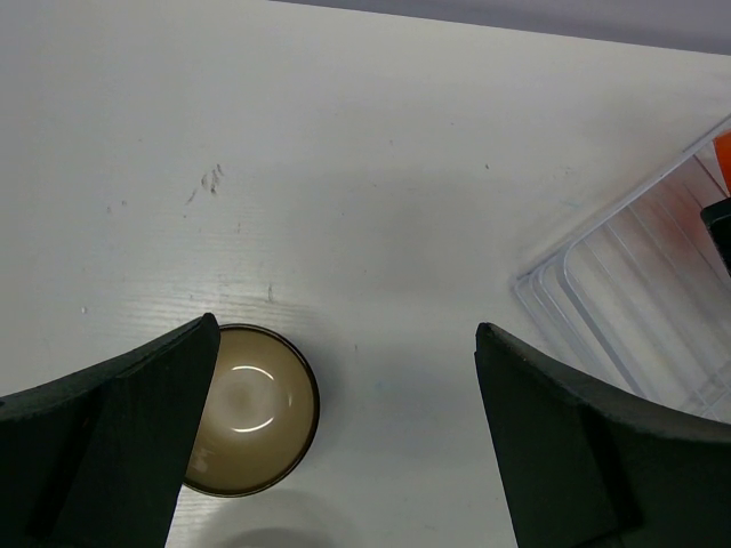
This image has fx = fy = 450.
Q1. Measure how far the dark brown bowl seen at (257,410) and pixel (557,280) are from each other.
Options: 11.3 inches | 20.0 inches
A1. 11.3 inches

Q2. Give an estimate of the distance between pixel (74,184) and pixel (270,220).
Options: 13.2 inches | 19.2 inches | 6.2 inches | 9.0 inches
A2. 6.2 inches

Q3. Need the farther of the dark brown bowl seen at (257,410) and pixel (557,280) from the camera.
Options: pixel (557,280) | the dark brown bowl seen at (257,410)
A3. pixel (557,280)

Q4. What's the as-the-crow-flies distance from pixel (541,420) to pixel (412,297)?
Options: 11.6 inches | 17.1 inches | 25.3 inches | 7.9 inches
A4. 11.6 inches

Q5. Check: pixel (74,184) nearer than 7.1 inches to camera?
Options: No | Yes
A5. No

